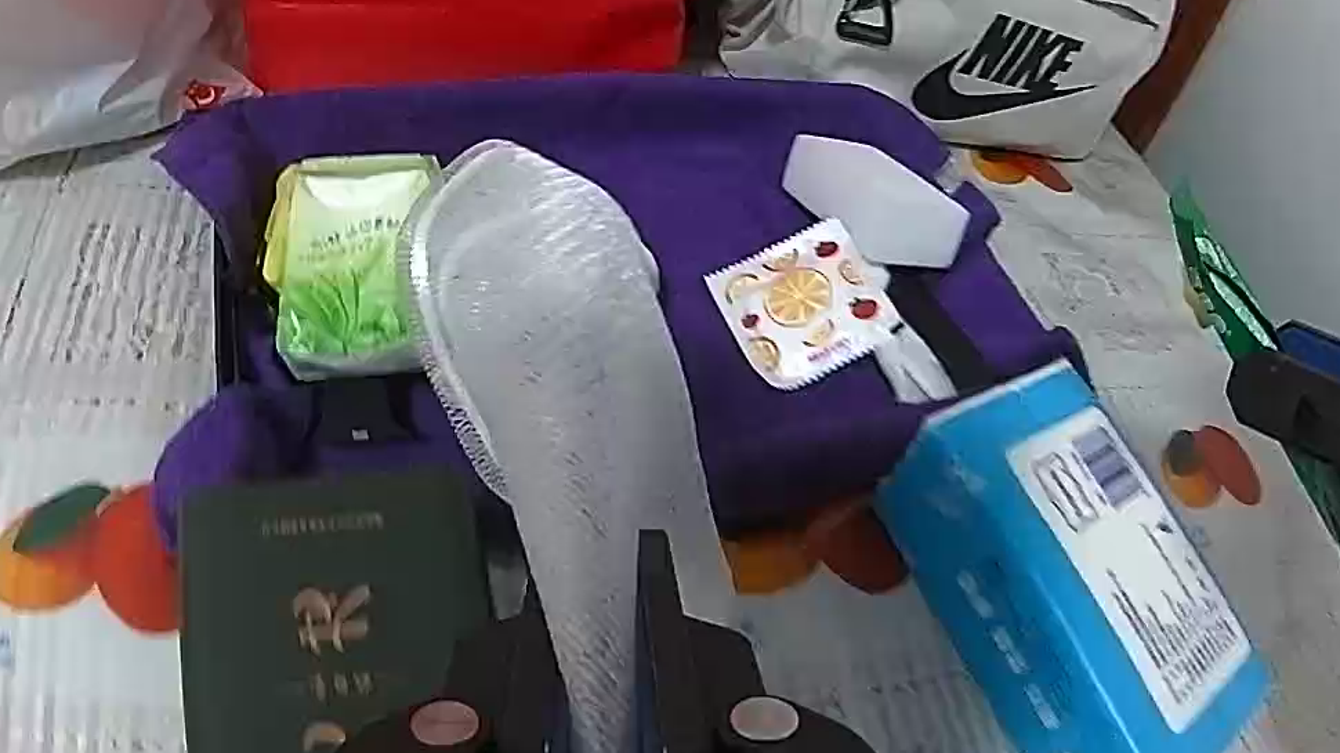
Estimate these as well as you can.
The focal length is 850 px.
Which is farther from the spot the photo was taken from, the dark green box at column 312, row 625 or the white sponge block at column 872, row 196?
white sponge block
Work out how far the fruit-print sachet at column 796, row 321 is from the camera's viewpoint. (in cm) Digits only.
34.1
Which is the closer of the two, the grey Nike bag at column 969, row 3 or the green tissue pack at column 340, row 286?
green tissue pack
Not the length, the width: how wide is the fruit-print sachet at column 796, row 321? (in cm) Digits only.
6.6
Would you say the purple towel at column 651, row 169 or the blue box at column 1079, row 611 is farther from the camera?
purple towel
